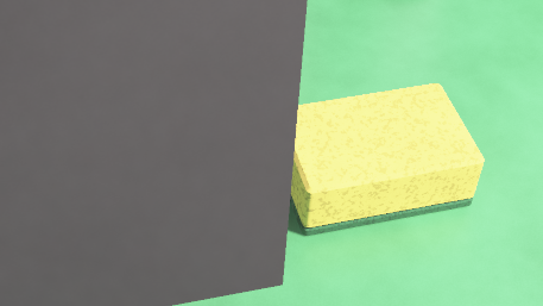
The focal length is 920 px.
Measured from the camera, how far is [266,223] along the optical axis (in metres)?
0.31

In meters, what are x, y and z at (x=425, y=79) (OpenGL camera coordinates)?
(0.098, 0.047, -0.590)

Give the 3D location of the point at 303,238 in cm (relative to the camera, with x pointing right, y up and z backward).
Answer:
(1.7, -4.6, -49.8)

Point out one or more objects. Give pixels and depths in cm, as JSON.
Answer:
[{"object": "sponge", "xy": [380, 158], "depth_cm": 48.8}]

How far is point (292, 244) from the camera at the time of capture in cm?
49.5

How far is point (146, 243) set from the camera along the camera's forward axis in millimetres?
305

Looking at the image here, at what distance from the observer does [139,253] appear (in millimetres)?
307

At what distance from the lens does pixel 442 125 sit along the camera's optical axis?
0.51 metres

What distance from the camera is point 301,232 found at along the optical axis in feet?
1.64

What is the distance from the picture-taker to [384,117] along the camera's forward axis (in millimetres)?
510

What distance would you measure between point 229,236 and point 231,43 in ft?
0.28

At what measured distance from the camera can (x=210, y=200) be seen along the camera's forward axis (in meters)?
0.30
